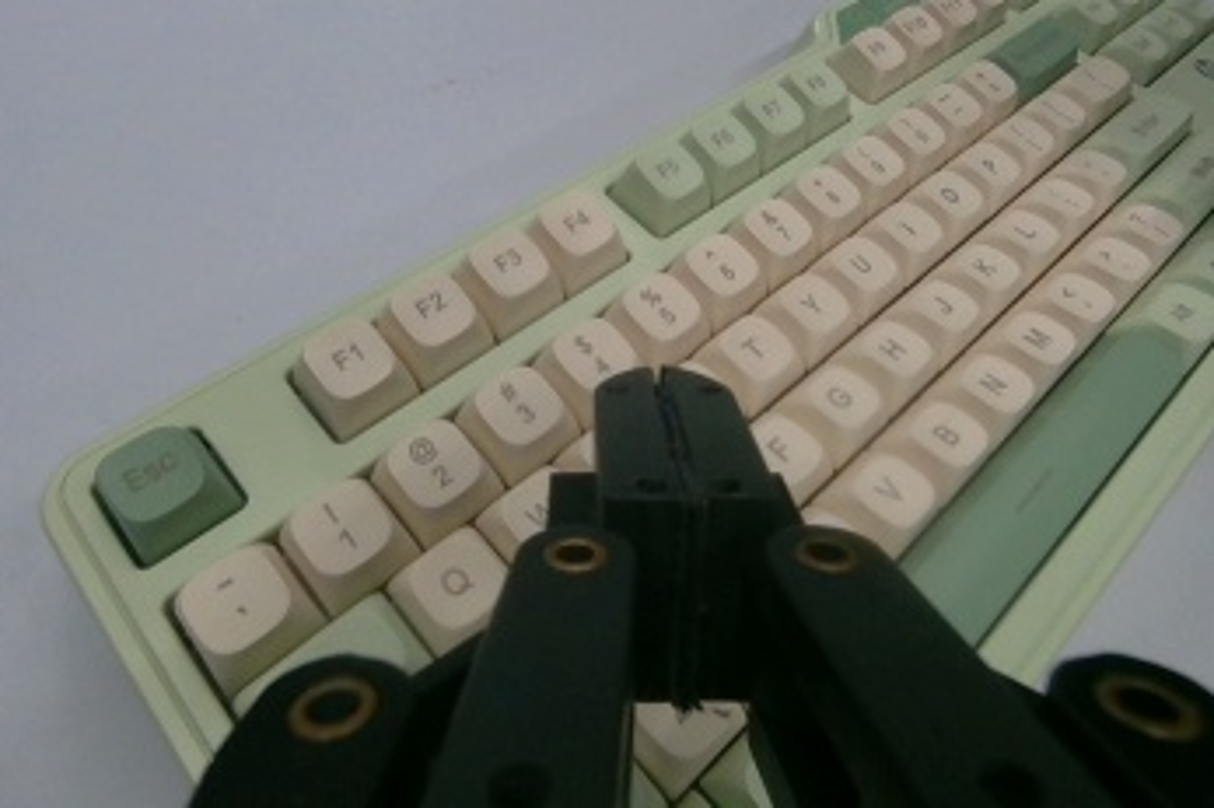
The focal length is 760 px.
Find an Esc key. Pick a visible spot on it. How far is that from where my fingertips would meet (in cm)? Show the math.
Where the fingertips would meet: at (642, 439), depth ≈ 11.4 cm
Esc key: at (162, 487), depth ≈ 12.5 cm
Ahead = object depth − fingertip depth = 12.5 − 11.4 = 1.1 cm
Right of the fingertips ≈ -7.8 cm
Down from the fingertips ≈ 0.9 cm
Straight-line distance = √(ahead² + right² + down²) = √(1.1² + (-7.8)² + 0.9²) = 7.9 cm
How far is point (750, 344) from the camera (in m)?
0.157
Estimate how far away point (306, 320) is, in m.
0.195
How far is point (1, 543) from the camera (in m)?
0.157
